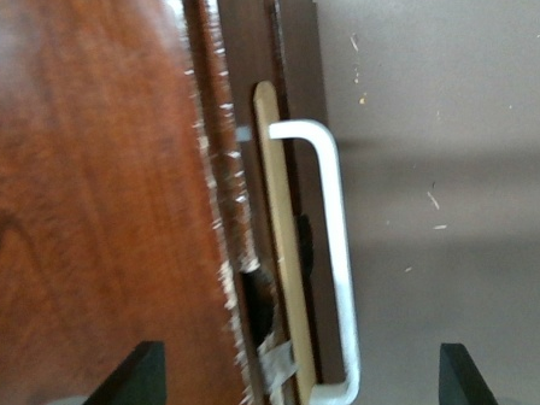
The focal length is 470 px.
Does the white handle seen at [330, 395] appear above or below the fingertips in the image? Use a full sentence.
The white handle seen at [330, 395] appears below the fingertips in the image.
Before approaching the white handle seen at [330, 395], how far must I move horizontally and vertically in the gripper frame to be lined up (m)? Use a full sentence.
The alignment correction needed for the white handle seen at [330, 395] in the tool frame is 0.009 m right and 0.067 m down.
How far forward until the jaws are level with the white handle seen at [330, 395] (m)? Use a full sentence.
Projected onto the approach axis, the distance from the fingertips to the white handle seen at [330, 395] comes to 0.088 m.
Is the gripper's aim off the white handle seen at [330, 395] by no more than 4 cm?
no
